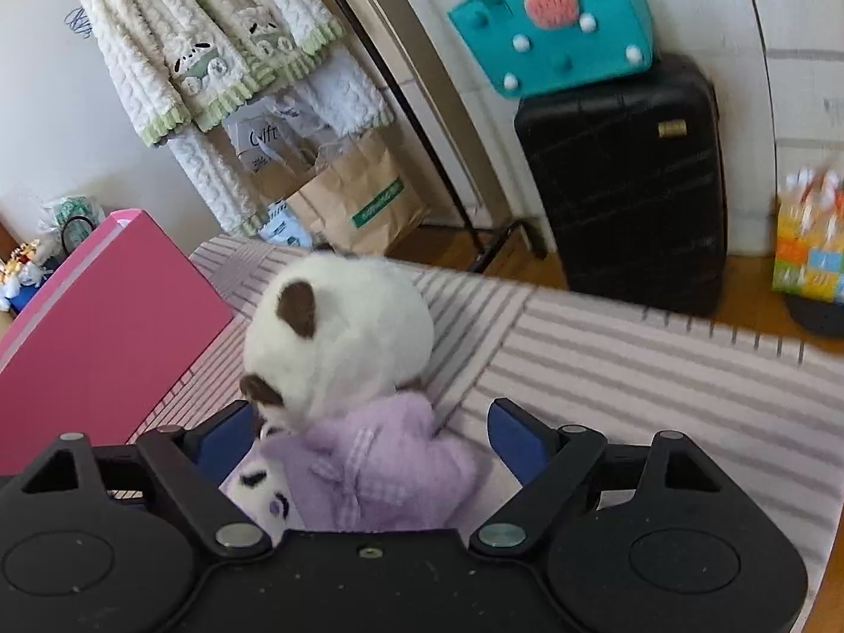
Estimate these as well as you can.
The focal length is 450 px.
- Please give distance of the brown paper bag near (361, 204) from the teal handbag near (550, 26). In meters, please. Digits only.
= 0.718
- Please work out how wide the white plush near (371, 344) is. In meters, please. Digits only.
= 0.074
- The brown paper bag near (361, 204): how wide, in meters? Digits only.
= 0.286
